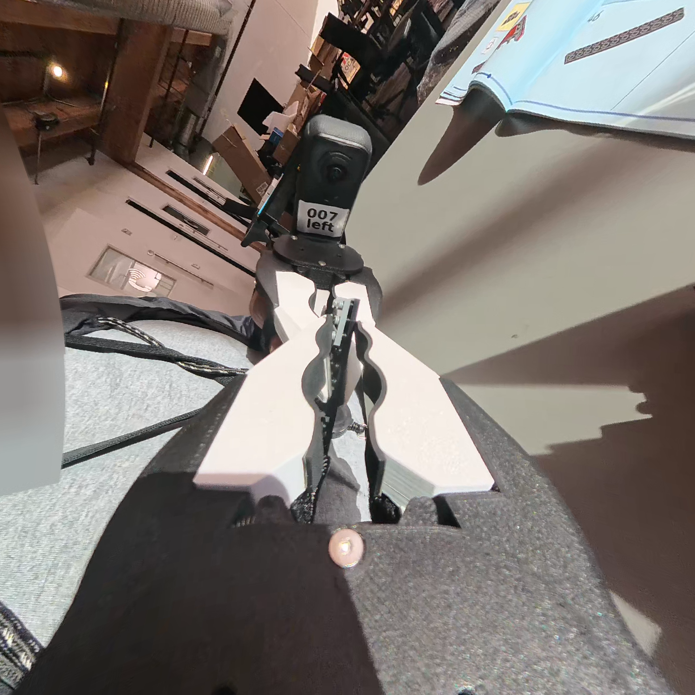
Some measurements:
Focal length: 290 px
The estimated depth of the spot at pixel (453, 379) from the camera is 6.9 inches.
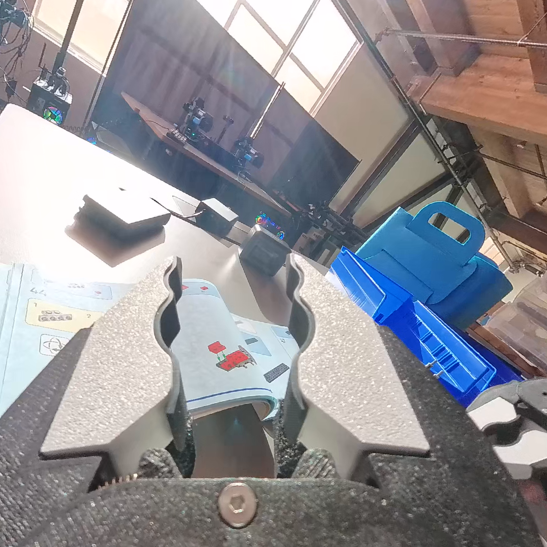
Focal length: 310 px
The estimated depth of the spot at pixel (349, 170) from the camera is 205.5 inches.
